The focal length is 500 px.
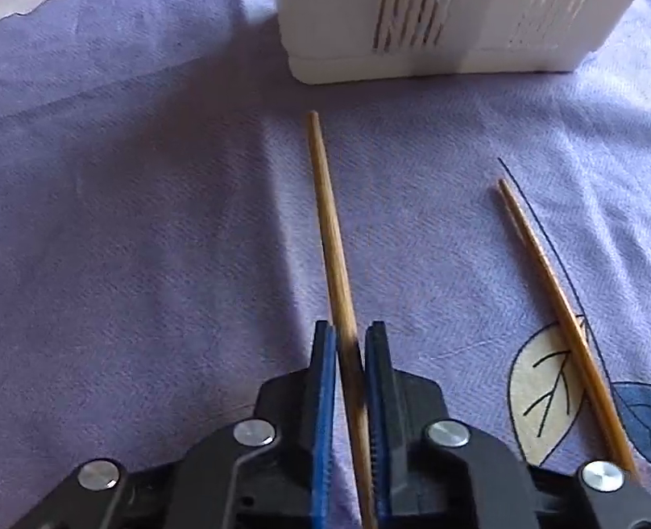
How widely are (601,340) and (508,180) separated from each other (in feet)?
0.22

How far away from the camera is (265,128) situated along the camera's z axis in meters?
0.17

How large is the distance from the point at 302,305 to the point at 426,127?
0.260ft

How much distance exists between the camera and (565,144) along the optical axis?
6.94 inches

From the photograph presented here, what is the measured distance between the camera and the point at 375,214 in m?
0.16

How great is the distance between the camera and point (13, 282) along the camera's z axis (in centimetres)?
14.8

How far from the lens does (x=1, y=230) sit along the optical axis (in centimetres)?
15.4

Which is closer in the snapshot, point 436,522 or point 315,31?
point 436,522

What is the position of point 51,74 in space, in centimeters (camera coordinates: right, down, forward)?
(-11.8, -7.7, 17.6)

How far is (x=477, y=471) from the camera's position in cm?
7.2

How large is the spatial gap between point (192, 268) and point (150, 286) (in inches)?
0.59

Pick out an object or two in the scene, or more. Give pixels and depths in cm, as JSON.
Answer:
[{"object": "long chopstick", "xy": [333, 236], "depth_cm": 14.1}, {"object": "bench", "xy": [47, 204], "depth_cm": 15.8}]

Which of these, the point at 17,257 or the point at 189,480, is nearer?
the point at 189,480

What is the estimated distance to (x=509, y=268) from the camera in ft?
0.52

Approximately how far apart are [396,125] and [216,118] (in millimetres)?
66

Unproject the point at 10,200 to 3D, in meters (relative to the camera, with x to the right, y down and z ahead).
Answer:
(-0.118, -0.021, 0.158)

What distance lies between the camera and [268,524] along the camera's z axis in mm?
70

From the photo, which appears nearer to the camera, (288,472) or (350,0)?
(288,472)
